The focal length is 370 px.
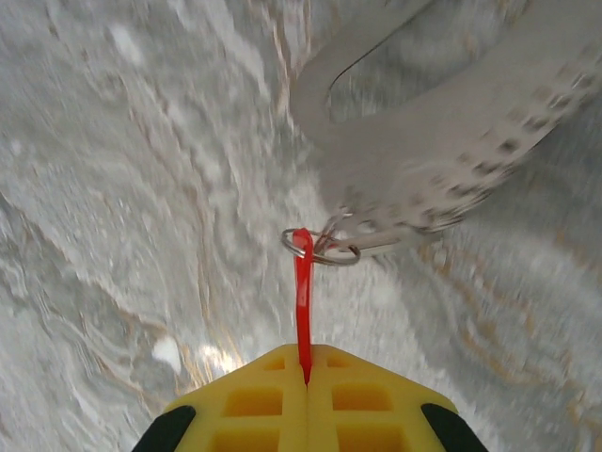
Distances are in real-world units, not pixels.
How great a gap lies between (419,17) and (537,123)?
6.6 cm

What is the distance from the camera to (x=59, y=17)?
0.230 meters

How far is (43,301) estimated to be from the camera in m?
0.243

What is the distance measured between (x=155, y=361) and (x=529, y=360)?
18.7 cm

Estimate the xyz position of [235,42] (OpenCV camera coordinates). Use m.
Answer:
(-0.034, -0.093, 0.184)

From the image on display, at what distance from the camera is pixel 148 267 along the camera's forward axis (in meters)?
0.209

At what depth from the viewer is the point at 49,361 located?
0.796 feet

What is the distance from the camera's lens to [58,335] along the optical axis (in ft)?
0.782

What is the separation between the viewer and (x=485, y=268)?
146 millimetres

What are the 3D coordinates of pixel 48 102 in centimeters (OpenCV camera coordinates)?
(-16.5, -8.1, 23.6)

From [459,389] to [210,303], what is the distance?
12.5cm

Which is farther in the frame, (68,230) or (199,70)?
(68,230)

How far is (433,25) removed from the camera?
15.1 cm

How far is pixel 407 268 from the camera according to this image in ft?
0.515

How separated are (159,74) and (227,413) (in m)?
0.192

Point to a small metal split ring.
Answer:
(320, 247)

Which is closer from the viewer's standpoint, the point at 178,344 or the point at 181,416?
the point at 181,416

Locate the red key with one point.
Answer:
(302,292)

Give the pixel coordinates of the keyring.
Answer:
[442, 141]

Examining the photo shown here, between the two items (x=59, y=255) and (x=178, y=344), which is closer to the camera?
(x=178, y=344)
